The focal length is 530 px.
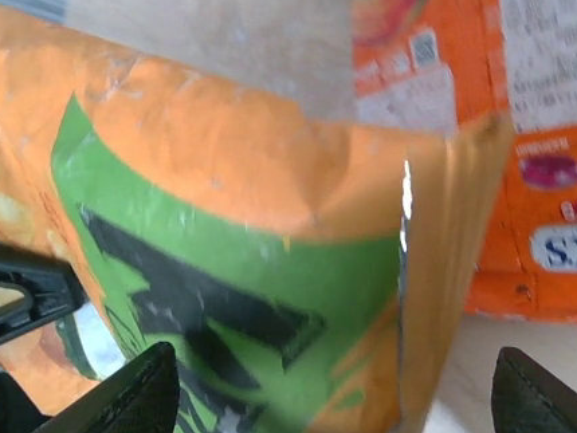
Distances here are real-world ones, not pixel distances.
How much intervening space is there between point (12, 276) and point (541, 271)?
0.159 metres

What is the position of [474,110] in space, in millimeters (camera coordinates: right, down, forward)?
(62, -35, 170)

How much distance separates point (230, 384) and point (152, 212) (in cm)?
3.6

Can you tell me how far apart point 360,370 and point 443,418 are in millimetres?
134

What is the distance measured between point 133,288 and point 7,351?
0.357ft

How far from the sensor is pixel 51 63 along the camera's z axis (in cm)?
12.3

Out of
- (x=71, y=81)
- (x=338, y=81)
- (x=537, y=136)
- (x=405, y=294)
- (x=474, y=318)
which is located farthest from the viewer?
(x=338, y=81)

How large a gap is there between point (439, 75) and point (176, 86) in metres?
0.110

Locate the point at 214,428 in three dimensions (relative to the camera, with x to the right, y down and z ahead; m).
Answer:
(-0.015, 0.044, 0.112)

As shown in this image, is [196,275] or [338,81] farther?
[338,81]

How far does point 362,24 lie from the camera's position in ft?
0.703

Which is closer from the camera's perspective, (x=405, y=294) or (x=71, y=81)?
(x=405, y=294)

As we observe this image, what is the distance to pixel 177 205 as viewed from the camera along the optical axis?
0.095m

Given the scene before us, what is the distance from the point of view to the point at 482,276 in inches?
7.01

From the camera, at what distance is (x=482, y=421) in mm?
191

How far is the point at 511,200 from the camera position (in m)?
0.164

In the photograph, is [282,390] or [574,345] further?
[574,345]

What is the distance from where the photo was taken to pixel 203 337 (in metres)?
0.101

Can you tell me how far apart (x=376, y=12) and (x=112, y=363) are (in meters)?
0.161

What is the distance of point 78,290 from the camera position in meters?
0.163

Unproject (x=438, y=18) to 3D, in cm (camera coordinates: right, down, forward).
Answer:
(5.2, -7.0, 17.8)

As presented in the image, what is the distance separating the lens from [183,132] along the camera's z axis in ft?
0.320

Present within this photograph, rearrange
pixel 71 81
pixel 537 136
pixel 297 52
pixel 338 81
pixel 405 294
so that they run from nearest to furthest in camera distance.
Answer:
1. pixel 405 294
2. pixel 71 81
3. pixel 537 136
4. pixel 338 81
5. pixel 297 52
